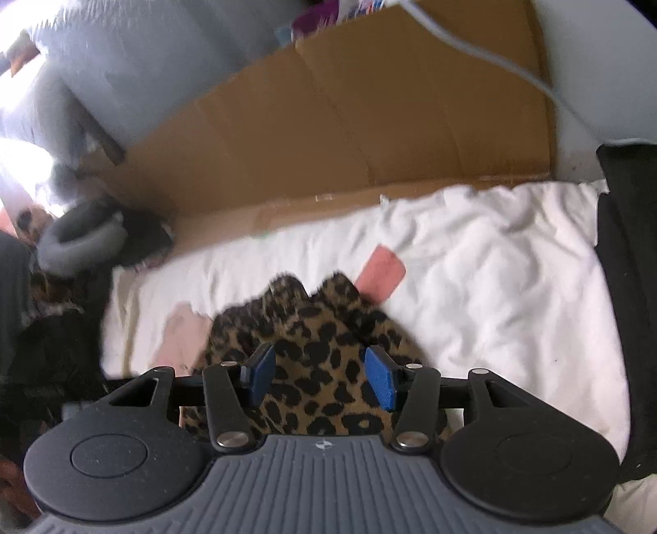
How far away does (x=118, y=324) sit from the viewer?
47.4 cm

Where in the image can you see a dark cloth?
[628, 288]

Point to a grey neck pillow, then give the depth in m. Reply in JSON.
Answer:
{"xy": [78, 243], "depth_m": 0.524}

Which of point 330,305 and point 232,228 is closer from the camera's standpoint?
point 330,305

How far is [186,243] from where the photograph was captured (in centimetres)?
59.4

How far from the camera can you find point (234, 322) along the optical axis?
279mm

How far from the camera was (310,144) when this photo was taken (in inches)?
14.52

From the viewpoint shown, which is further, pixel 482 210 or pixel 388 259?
pixel 388 259

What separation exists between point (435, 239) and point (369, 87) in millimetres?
168

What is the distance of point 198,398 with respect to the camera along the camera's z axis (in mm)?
81

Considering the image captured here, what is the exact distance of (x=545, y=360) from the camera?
173 millimetres

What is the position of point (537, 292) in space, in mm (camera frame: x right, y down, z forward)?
(168, 12, 200)

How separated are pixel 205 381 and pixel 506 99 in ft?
1.026

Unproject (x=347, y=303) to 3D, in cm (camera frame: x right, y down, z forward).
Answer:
(1.9, 2.2, 25.9)

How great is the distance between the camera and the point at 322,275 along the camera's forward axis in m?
0.327

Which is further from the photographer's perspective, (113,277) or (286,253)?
(113,277)

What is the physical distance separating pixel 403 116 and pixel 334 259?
0.174 m

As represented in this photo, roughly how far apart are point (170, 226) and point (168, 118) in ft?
1.024

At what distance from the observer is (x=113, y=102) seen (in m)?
0.429
